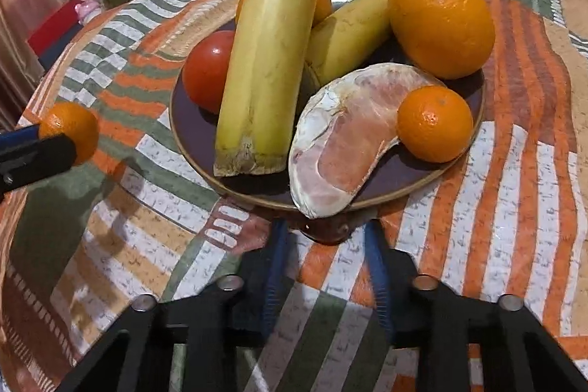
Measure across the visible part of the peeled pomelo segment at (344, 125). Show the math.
Actual size ≈ 4.1 cm
Opposite edges: (309, 98), (383, 156)
Size in the image = √((383 − 309)² + (156 − 98)²) = 94 px
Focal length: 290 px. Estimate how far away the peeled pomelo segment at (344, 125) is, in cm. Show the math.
Depth = focal length × actual size ÷ size in the image = 290 × 4.1 ÷ 94 = 12.6 cm
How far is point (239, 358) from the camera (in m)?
0.09
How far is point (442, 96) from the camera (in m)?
0.11
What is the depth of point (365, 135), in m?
0.12
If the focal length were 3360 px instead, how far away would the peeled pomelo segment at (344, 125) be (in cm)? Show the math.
Depth = focal length × actual size ÷ size in the image = 3360 × 4.1 ÷ 94 = 146.6 cm
